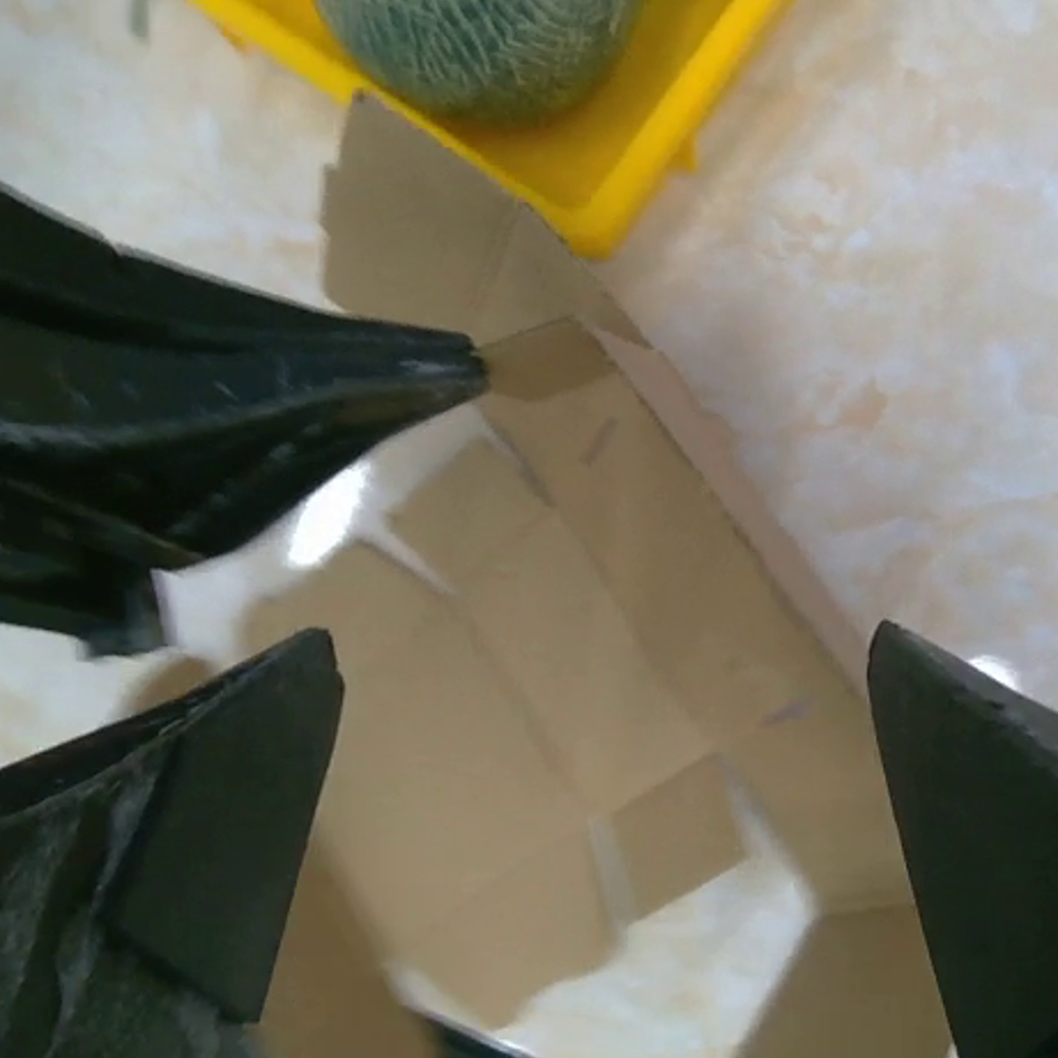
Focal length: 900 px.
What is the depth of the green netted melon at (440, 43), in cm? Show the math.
Real size ≈ 9.6 cm
Edges: (341, 43), (624, 43)
Apparent size = 624 - 341 = 283 px
Distance from the camera = focal length · real size / apparent size = 900 · 9.6 / 283 = 30.5 cm
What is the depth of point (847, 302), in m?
0.349
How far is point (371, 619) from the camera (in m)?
0.361
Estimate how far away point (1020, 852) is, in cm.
9.5
